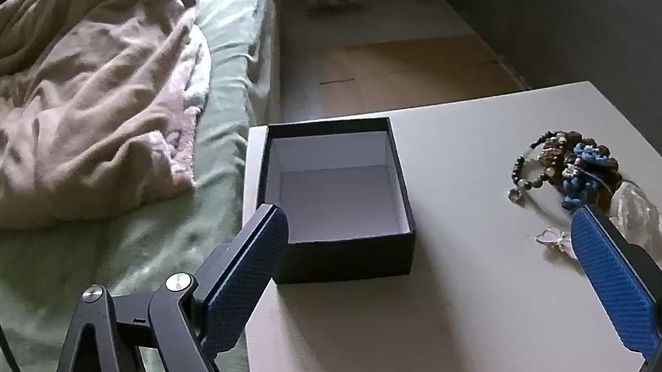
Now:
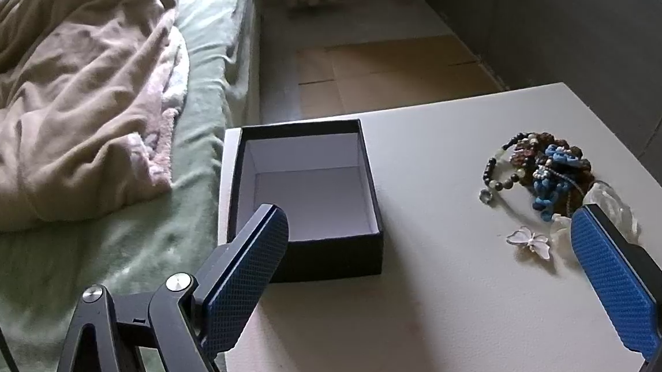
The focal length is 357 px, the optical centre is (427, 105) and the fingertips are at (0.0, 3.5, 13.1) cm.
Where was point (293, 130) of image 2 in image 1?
[321, 128]
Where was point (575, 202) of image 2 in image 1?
[603, 201]
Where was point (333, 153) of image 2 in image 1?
[362, 151]
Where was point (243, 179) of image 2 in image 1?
[270, 177]
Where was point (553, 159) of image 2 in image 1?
[581, 158]
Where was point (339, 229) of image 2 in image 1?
[368, 229]
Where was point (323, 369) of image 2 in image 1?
[349, 369]
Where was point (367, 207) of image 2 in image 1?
[398, 206]
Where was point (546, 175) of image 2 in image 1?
[576, 173]
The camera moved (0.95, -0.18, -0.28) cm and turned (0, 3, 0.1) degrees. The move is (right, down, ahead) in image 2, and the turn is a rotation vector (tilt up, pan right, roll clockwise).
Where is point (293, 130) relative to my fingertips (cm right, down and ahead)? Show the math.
Match in image 1: (321, 128)
Lens distortion: small
Without the rotation = (321, 128) rotated by (0, -3, -0.1) degrees = (300, 129)
Shift in x = 300 - 293 = 7 px, too small to triangulate
Depth by eye ≈ 27.9 cm
Right of the camera ≈ -11.1 cm
Down from the camera ≈ 2.0 cm
Offset = (right, down, depth) - fingertips = (-11.1, 2.0, 27.9) - (0.0, 3.5, 13.1) = (-11.1, -1.5, 14.8) cm
Would closing now pinch that exact spot? no
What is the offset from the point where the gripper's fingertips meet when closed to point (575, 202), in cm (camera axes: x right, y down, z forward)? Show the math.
Match in image 1: (603, 201)
Lens distortion: too large to triangulate
Depth by eye ≈ 29.9 cm
Right of the camera ≈ 13.5 cm
Down from the camera ≈ 8.9 cm
Offset = (right, down, depth) - fingertips = (13.5, 8.9, 29.9) - (0.0, 3.5, 13.1) = (13.5, 5.4, 16.8) cm
Would closing now pinch that exact spot? no
